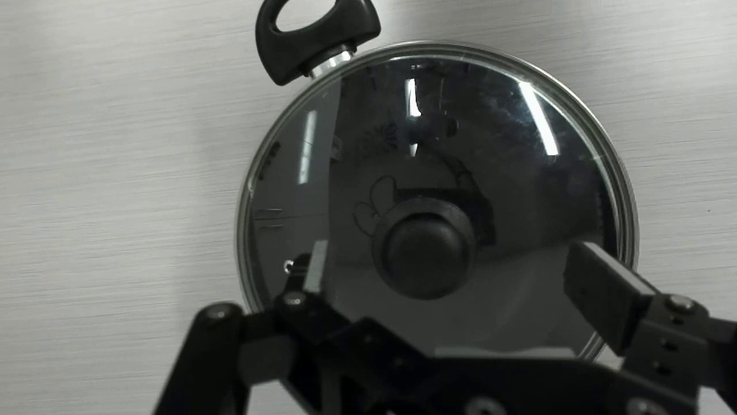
<question>what is the distance from camera to the spot at pixel 708,51 minus the distance to the spot at pixel 679,302
(Unit: centimeters) Round it.</question>
<answer>23</answer>
<question>Give me the range from the camera to the spot at pixel 276,335. (Unit: centimeters) Round it.</question>
<answer>11</answer>
<question>How far away from the viewer does the spot at pixel 48,26 sit? (Unit: centimeters) Round it.</question>
<answer>40</answer>
<question>the depth at the spot at pixel 187,172? (Unit: centimeters) Round it.</question>
<answer>39</answer>
<question>If you stretched a string from the spot at pixel 587,193 straight to the spot at pixel 276,38, how long would it be? (Unit: centimeters) Round it.</question>
<answer>22</answer>
<question>I'd like the distance from the camera to the spot at pixel 587,193. (Unit: centimeters) Round it.</question>
<answer>25</answer>
<question>Compute the depth of the spot at pixel 276,38 in camera coordinates. (Unit: centimeters) Round it.</question>
<answer>27</answer>
